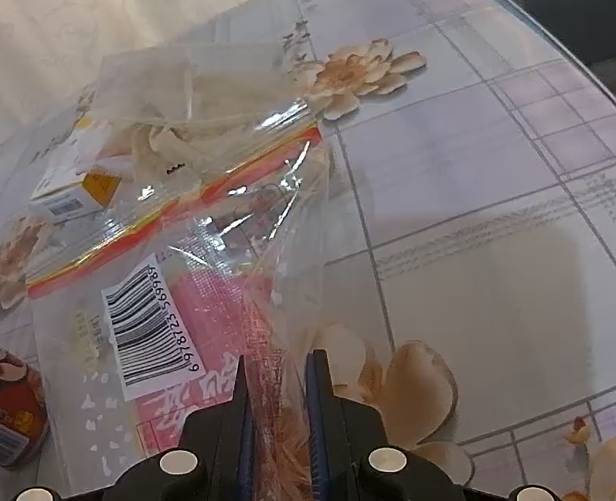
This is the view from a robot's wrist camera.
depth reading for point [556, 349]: 16.1 centimetres
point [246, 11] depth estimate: 50.3 centimetres
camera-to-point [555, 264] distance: 18.3 centimetres
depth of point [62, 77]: 113.3 centimetres
